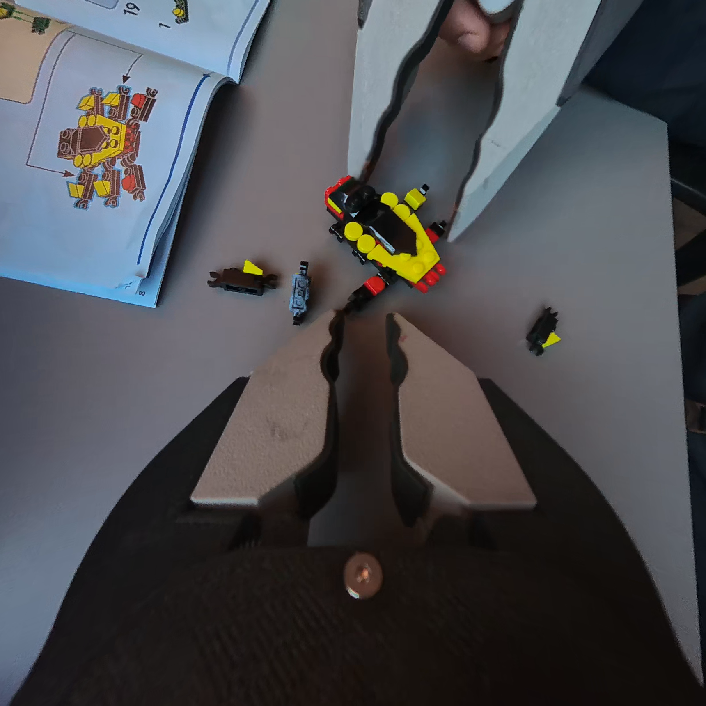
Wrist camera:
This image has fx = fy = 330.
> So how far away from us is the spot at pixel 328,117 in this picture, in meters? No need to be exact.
0.18
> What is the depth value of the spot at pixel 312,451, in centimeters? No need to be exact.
7
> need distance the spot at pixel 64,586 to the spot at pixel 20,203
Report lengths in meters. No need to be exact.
0.14
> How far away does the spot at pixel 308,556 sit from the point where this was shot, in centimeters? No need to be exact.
5
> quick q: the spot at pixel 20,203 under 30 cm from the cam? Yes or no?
Yes
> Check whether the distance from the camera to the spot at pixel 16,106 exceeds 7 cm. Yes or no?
Yes
